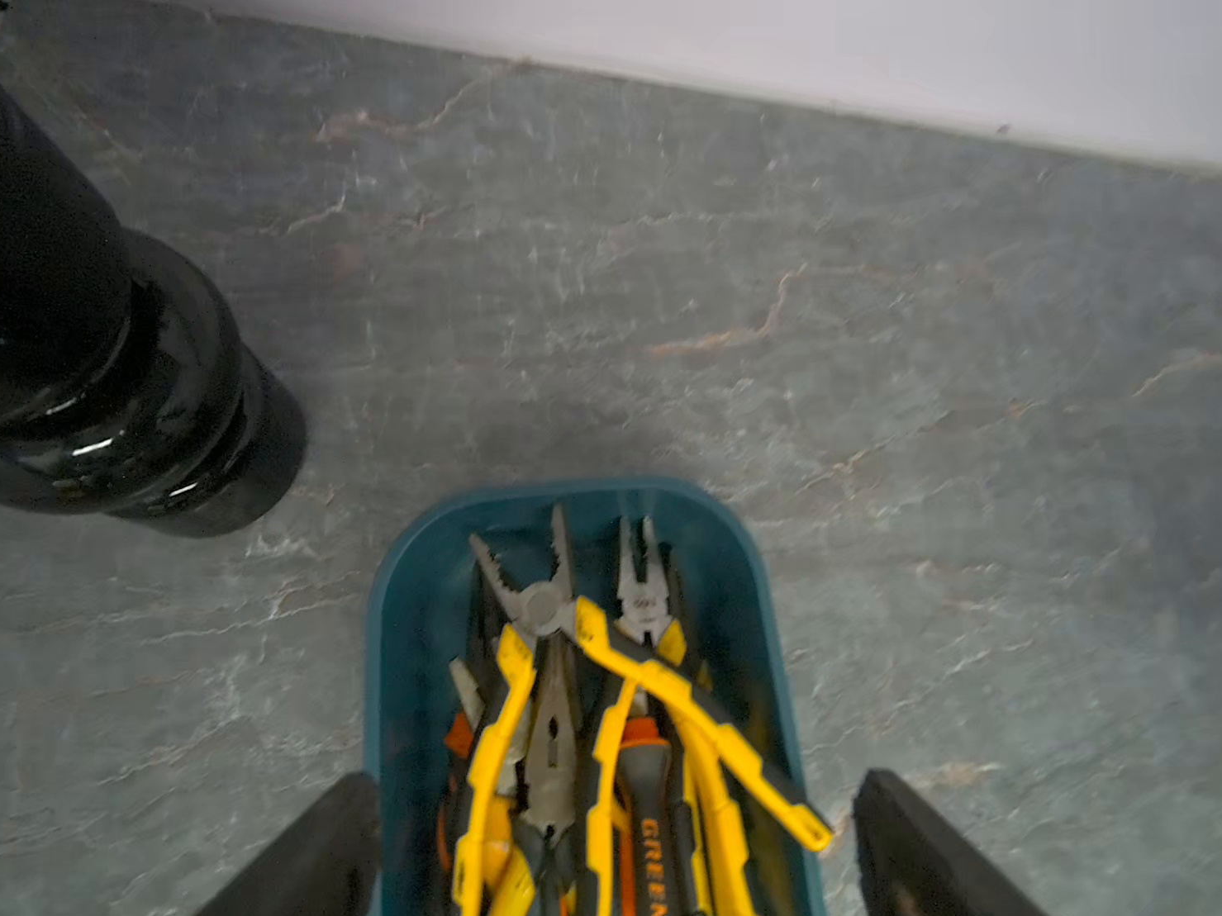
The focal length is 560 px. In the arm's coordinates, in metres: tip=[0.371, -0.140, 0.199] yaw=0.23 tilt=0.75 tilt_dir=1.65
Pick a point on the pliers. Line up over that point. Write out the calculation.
Pliers: pixel (611, 756)
Spot straight below the gripper: (559, 717)
Error right in the image ≈ 0.021 m
Error up in the image ≈ -0.013 m
Image right, in the arm's axes = (cos(yaw), sin(yaw)) = (cos(0.23), sin(0.23)) = (0.974, 0.228)
Image up, in the arm's axes = (-sin(yaw), cos(yaw)) = (-0.228, 0.974)
Move = error right × image right + error up × image up = 0.021 × (0.974, 0.228) + (-0.013) × (-0.228, 0.974) = (0.023, -0.008) m
Target = tip + move = (0.371, -0.140) + (0.023, -0.008) = (0.394, -0.148) m
Length of the move = √(0.023² + (-0.008)²) = 0.024 m
Lined up before moving (within 0.02 m)? 0.024 ≥ 0.02, so no
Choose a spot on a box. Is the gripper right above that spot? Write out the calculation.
Box: pixel (394, 653)
Spot straight below the gripper: (559, 717)
Error right in the image ≈ -0.067 m
Error up in the image ≈ 0.024 m
Image right, in the arm's axes = (cos(yaw), sin(yaw)) = (cos(0.23), sin(0.23)) = (0.974, 0.228)
Image up, in the arm's axes = (-sin(yaw), cos(yaw)) = (-0.228, 0.974)
Move = error right × image right + error up × image up = -0.067 × (0.974, 0.228) + 0.024 × (-0.228, 0.974) = (-0.071, 0.008) m
Target = tip + move = (0.371, -0.140) + (-0.071, 0.008) = (0.300, -0.132) m
Length of the move = √((-0.071)² + 0.008²) = 0.071 m
Lined up (within 0.02 m)? 0.071 ≥ 0.02, so no
